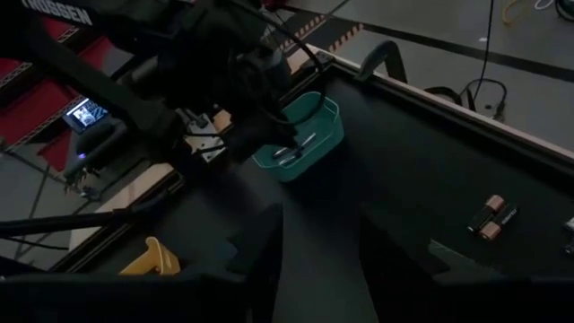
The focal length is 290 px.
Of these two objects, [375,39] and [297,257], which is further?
[375,39]

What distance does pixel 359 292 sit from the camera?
0.33 metres

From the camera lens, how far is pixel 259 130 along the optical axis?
0.35 m

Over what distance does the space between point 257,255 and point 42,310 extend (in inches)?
1.47

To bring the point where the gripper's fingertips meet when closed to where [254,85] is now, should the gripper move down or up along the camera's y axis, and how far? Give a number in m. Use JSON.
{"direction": "up", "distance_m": 0.116}

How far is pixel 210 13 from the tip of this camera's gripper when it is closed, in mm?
266

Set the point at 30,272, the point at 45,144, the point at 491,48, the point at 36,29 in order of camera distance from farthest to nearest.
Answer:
1. the point at 45,144
2. the point at 491,48
3. the point at 30,272
4. the point at 36,29

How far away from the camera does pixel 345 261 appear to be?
1.181ft

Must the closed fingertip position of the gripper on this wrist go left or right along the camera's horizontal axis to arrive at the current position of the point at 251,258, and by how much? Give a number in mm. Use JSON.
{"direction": "left", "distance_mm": 19}

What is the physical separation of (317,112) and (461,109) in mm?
224

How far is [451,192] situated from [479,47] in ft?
5.51

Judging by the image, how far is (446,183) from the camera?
363 mm

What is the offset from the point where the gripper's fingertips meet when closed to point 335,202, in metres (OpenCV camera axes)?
(0.056, 0.038, 0.311)

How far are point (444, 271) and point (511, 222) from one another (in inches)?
12.73

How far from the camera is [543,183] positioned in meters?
0.31

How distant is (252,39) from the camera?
0.32m

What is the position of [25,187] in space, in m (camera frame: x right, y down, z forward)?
(-2.680, 0.255, 2.920)

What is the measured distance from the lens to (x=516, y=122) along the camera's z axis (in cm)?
125.1

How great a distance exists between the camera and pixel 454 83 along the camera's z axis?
1531mm

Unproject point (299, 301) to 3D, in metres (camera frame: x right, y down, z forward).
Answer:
(0.012, 0.169, 0.355)

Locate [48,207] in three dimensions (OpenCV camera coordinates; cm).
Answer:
(-215.9, 40.2, 257.9)

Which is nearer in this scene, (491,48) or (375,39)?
(491,48)

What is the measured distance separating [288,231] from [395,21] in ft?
7.25

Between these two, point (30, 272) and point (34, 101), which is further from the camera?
point (34, 101)

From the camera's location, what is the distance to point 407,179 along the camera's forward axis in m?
0.39

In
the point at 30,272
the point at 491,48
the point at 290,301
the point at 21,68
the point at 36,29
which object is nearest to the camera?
the point at 290,301

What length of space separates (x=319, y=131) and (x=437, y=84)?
1357mm
